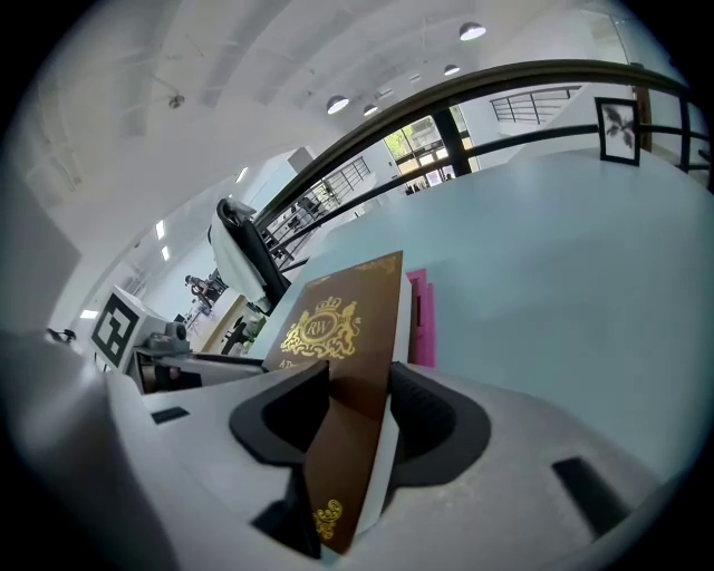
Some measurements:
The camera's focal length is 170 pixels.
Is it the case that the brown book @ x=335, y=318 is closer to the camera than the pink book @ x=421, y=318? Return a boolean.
true
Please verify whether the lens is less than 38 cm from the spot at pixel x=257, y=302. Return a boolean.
false
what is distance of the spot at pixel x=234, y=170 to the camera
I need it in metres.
2.586 m
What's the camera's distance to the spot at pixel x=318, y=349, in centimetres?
13.0 cm
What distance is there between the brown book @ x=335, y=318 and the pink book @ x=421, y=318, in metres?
0.087 m
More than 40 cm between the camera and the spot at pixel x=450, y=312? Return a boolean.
false
